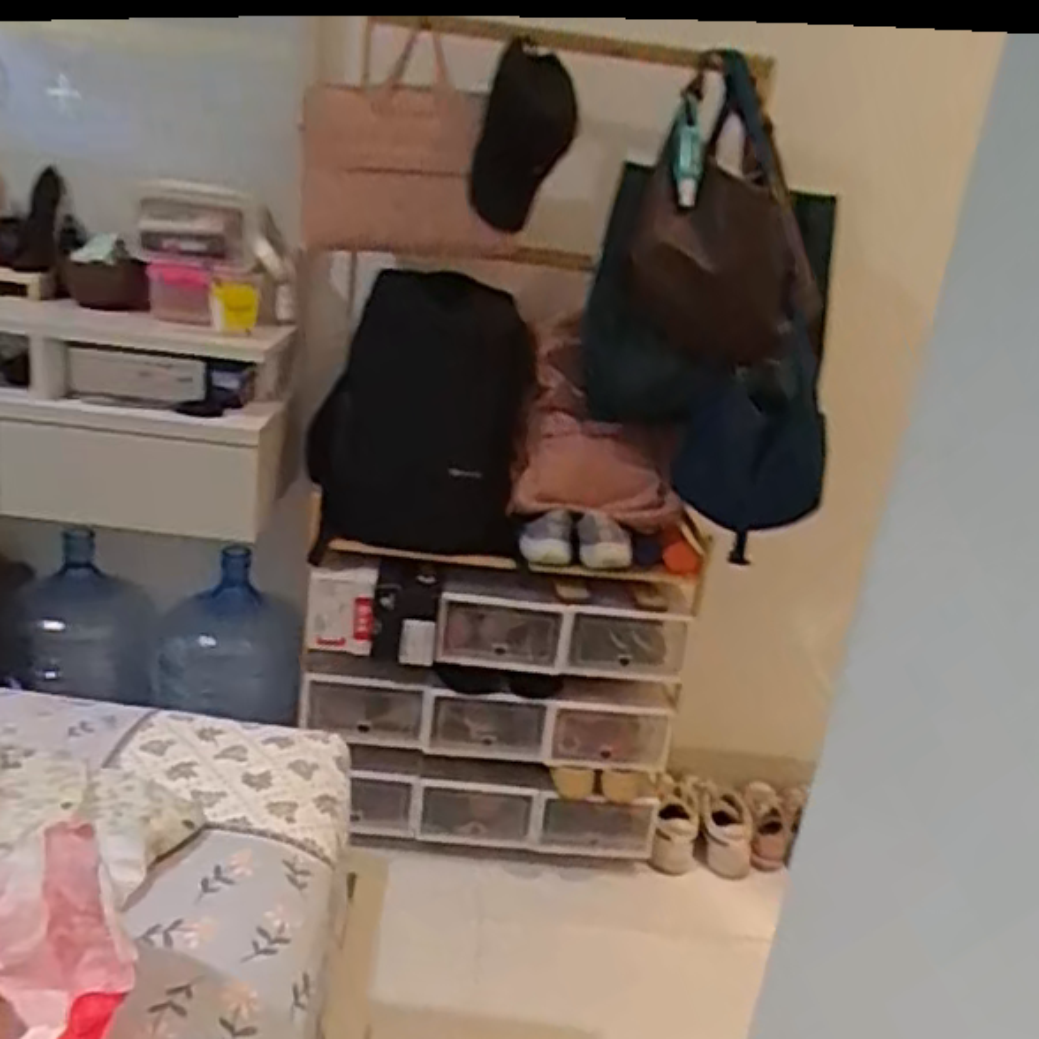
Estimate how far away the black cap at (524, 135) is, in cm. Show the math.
Edge pixels: (550, 51), (496, 231)
Physical span ≈ 26.6 cm
Span in pixels = √((550 - 496)² + (231 - 51)²) = 188 px
Focal length ≈ 1000 px
Depth = focal length × physical span / span in pixels = 1000 × 26.6 / 188 = 141.5 cm
